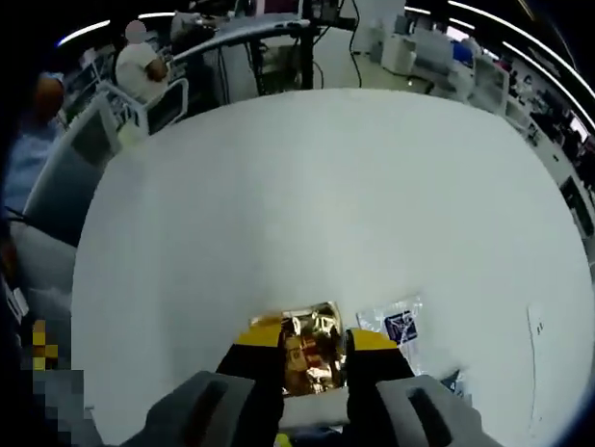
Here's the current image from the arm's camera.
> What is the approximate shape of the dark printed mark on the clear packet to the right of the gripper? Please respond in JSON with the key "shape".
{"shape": "square"}
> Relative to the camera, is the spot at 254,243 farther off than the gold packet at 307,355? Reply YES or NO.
YES
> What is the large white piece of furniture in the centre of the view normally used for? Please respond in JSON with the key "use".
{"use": "providing a flat surface on which to place objects or work"}
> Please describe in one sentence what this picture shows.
A gripper with dark jaws and yellow markings is positioned over a shiny gold packet on a white table, with other small packets nearby and an office-like room with people and equipment in the background.
